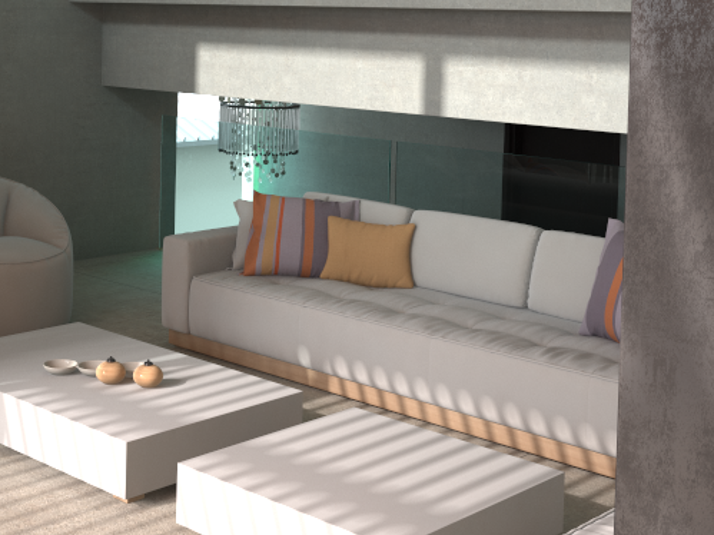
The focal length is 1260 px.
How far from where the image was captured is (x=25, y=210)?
6.91 m

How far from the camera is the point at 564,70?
625 cm

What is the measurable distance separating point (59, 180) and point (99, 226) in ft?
1.62

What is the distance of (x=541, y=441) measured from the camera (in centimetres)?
523

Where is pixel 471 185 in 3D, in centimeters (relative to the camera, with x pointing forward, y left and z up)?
(732, -65, 47)

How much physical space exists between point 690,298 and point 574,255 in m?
4.68

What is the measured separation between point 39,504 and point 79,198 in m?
4.33

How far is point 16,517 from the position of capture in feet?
14.5

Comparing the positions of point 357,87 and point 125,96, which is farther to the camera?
point 125,96

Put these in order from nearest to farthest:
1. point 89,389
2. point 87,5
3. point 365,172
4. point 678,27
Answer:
point 678,27 < point 89,389 < point 365,172 < point 87,5

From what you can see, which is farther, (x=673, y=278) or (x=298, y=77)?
(x=298, y=77)

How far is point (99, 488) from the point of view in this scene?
470 centimetres

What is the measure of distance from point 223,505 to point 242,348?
2.11 m

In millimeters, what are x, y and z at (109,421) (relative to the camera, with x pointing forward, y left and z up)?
(4645, 893, -550)

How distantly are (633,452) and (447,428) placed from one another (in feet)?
14.1

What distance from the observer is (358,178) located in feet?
25.8

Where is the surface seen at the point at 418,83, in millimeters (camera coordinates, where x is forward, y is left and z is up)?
(6827, -336, 987)

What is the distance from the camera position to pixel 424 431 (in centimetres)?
472

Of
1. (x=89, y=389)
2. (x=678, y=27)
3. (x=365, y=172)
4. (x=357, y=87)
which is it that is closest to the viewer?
(x=678, y=27)

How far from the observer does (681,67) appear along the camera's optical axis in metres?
1.20

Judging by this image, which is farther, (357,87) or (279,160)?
(279,160)

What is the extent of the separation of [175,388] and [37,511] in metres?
0.80

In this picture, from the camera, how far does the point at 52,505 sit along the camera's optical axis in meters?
4.52
